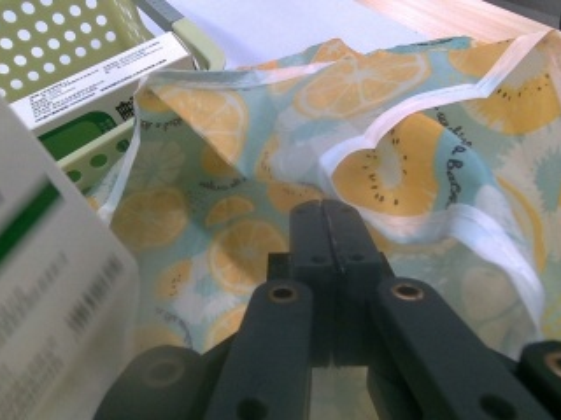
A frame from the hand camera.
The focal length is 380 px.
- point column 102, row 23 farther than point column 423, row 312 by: 0.274m.
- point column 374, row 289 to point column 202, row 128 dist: 0.114m.
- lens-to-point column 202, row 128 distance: 0.162m.
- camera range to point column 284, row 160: 0.156m.
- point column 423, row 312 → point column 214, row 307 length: 0.167m.
